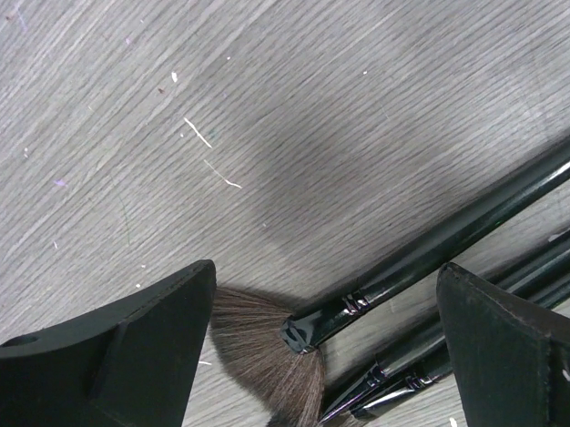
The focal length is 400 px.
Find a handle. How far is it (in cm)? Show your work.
Location: (546, 172)
Opposite edges: (449, 216), (468, 246)
Size in the image = sqrt((468 - 449)^2 + (246 - 216)^2) = 36 px
Real size: about 1.3 cm
Distance = focal length * real size / size in the image = 400 * 1.3 / 36 = 14.4 cm
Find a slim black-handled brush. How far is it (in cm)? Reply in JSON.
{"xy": [519, 279], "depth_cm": 14.5}
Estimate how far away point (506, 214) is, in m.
0.141
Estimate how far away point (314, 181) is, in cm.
16.1
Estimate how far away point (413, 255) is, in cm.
15.5
